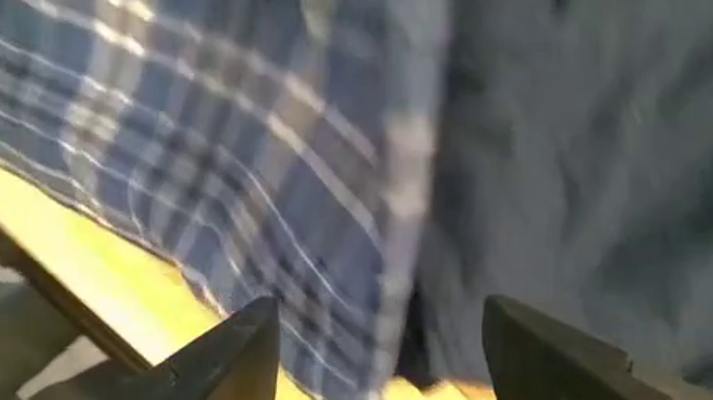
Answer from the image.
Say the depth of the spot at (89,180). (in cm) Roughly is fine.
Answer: Maybe 27cm.
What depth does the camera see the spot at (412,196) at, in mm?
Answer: The camera is 177mm from the spot at (412,196).
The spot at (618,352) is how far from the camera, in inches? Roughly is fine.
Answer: The camera is 3in from the spot at (618,352).
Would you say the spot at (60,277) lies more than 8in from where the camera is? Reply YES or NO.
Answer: YES
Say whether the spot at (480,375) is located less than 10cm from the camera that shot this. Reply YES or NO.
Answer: NO
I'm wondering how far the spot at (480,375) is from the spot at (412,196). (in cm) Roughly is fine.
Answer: ~8cm
